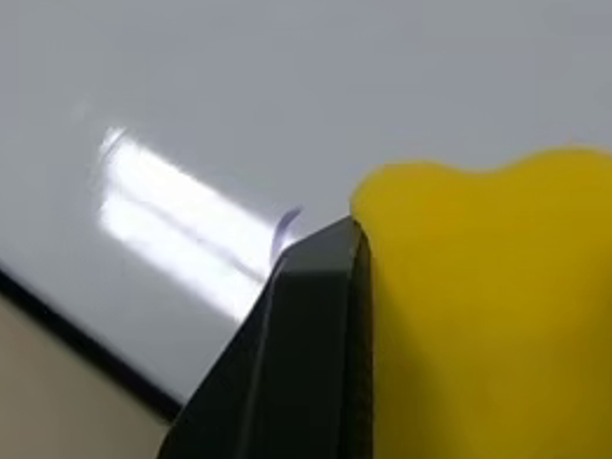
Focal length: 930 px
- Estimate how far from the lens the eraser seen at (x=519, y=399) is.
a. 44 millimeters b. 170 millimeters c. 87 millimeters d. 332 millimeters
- c. 87 millimeters
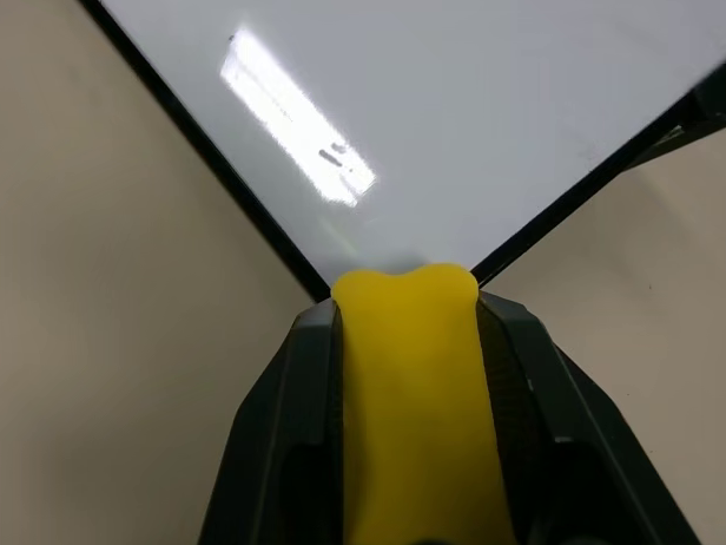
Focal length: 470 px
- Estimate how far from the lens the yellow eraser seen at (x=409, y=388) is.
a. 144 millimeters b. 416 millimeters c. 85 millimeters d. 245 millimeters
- c. 85 millimeters
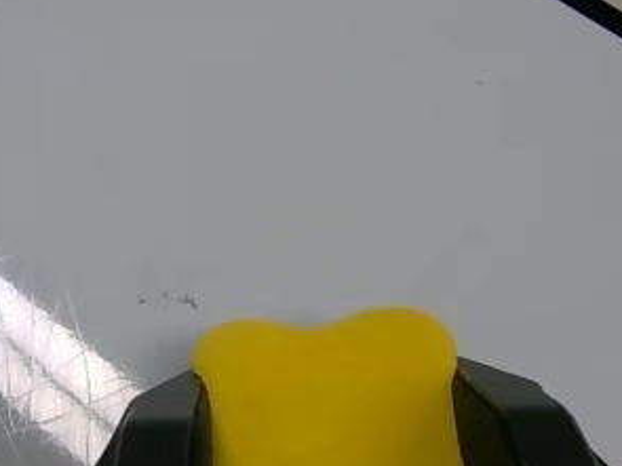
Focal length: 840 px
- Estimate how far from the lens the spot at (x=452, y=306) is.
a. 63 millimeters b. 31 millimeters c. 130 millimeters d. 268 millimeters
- c. 130 millimeters
